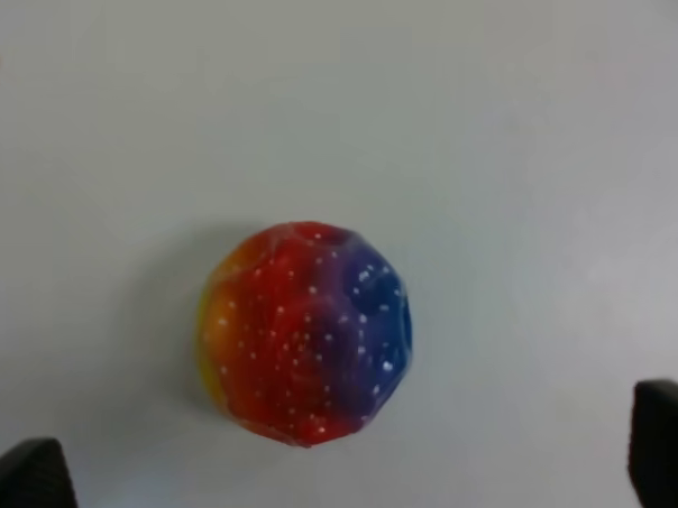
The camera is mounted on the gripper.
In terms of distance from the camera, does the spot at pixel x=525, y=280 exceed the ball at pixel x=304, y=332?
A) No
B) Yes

B

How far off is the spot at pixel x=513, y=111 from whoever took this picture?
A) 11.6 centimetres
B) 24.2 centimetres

B

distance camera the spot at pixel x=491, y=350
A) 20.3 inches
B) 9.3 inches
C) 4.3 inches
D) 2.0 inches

B

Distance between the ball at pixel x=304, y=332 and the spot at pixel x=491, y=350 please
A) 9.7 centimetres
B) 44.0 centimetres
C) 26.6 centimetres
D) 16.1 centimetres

A

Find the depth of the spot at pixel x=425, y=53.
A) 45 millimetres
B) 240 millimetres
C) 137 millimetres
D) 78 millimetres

B

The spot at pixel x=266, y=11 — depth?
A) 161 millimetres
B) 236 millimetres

B

